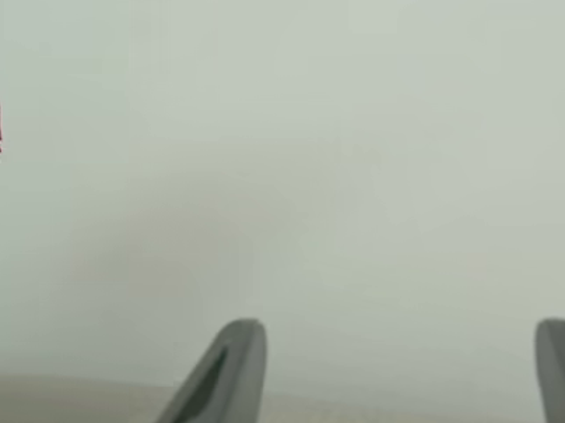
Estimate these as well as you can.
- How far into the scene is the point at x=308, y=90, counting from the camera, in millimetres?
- approximately 578 mm
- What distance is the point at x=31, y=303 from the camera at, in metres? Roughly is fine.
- approximately 0.74 m
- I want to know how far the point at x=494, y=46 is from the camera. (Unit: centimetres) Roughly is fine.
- approximately 51 cm
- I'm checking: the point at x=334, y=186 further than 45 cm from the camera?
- yes
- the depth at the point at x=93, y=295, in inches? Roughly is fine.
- approximately 28 in
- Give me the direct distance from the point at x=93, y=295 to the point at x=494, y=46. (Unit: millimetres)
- approximately 449 mm
